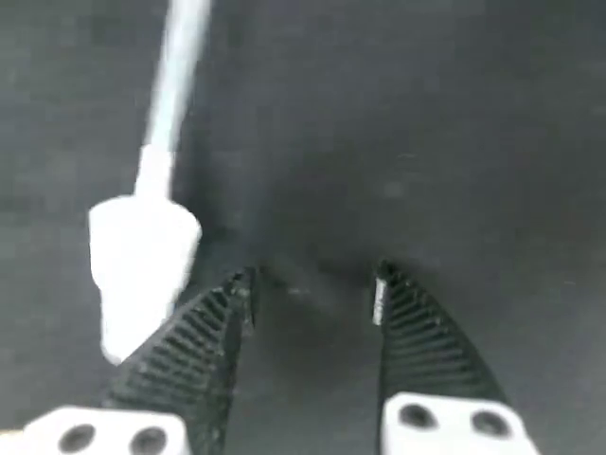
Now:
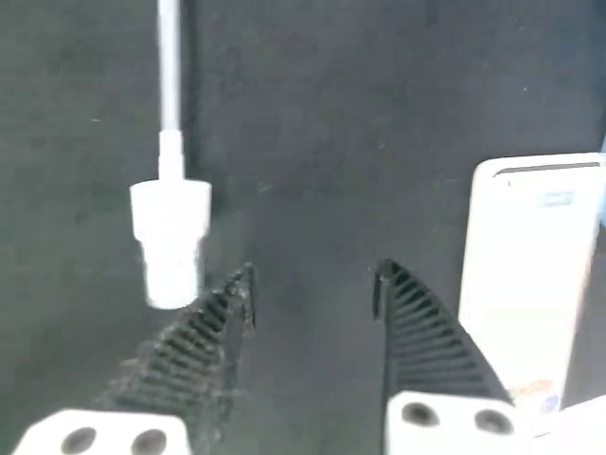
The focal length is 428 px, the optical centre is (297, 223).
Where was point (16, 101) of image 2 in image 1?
[71, 107]
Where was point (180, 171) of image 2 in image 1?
moved
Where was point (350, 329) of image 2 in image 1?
[515, 367]
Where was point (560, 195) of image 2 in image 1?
out of view
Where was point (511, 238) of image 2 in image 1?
out of view
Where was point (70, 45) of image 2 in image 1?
[123, 23]
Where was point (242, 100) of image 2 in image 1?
[362, 68]
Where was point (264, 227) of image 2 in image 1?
[395, 242]
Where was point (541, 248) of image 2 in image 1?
out of view
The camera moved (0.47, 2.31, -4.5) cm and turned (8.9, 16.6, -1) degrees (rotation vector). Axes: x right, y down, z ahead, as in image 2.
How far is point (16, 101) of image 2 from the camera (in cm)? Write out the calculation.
Match in image 1: (71, 107)
Lens distortion: small
Corrected for the turn = (71, 107) rotated by (-8.9, -16.6, 1) degrees = (-108, 152)
Shift in x = -108 − 16 = -124 px
Pixels from centre = -108 − 297 = -405 px
Depth = (focal length × move right − pixels from centre × move ahead) ÷ shift = (428 × 0.47 − (-405) × (-4.5)) ÷ (-124) = (201.16 − 1822.5) ÷ (-124) = -1621.34 ÷ (-124) = 13.1 cm
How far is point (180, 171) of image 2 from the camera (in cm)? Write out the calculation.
Match in image 1: it moved, so can't triangulate
Estimated depth ≈ 14.9 cm
